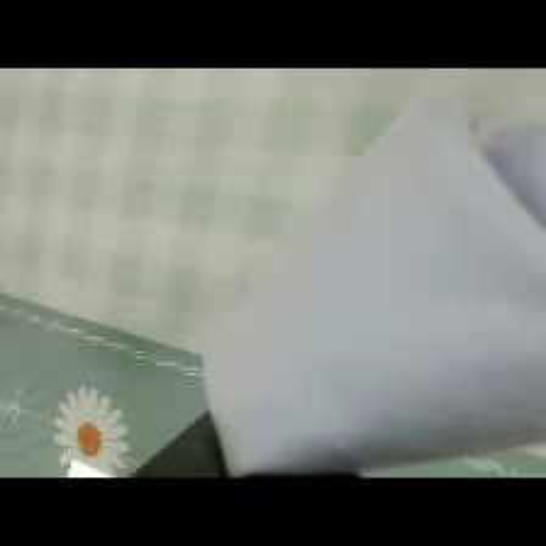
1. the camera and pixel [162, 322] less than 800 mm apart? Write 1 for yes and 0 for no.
1
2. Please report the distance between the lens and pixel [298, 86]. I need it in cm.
about 48.1 cm
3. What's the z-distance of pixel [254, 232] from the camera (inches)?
about 20.3 in
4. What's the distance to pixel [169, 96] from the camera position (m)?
about 0.556 m
